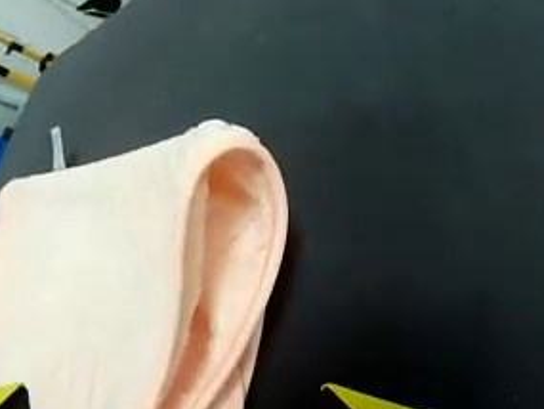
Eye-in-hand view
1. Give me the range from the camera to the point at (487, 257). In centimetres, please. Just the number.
10.7
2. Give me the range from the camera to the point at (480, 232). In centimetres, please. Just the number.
11.1
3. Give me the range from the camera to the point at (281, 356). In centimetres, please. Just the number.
13.7
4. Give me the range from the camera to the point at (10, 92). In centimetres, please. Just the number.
170.7
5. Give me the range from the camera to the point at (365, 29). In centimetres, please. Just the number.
17.4
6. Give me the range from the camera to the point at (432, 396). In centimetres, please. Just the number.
10.0
